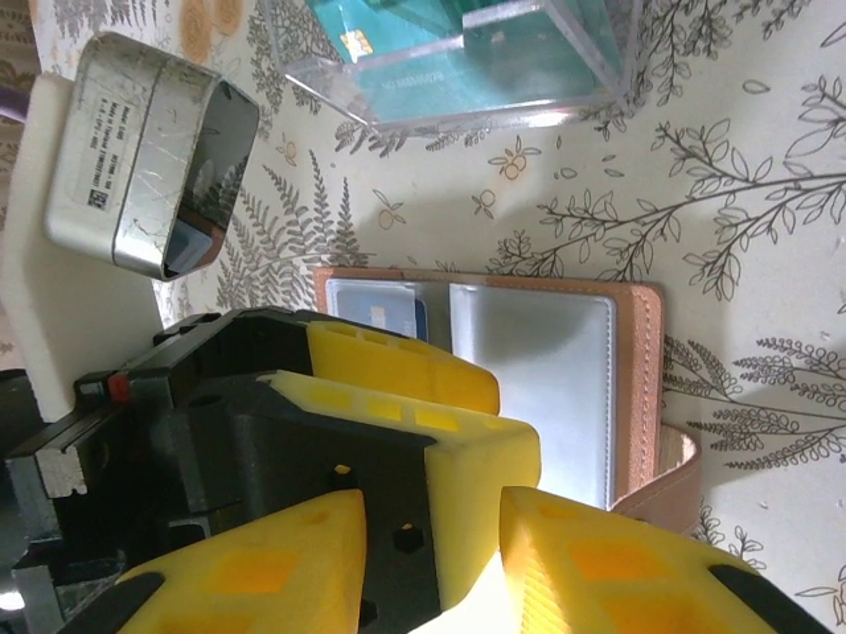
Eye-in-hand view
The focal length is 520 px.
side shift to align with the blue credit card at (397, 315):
Left: 1.2 centimeters.
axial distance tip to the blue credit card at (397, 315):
11.2 centimeters.
